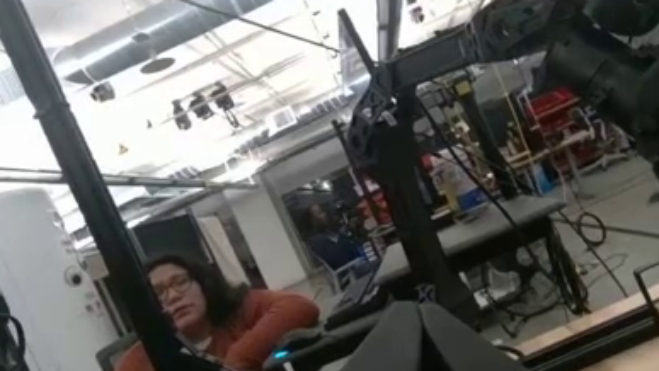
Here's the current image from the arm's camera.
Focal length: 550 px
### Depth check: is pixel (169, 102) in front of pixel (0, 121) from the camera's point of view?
No

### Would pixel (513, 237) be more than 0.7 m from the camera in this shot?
Yes

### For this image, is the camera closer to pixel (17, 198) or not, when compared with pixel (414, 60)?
No

